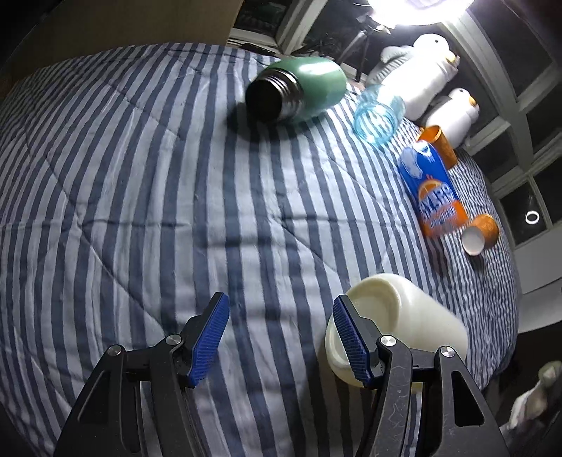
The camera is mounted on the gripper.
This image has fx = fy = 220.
Estimate the distance between the camera and the green flask located at x=299, y=91. 6.2 in
Who's closer to the camera, the striped bedspread located at x=141, y=211 or the blue-orange can located at x=432, y=190? the striped bedspread
Distance of the spot at x=129, y=272 from camera < 8 in? yep
Which is the far one, the spot at x=216, y=214 or the cream cup located at x=404, y=323? the spot at x=216, y=214
Do you think the spot at x=271, y=126 or the spot at x=327, y=388 is closer to the camera? the spot at x=327, y=388
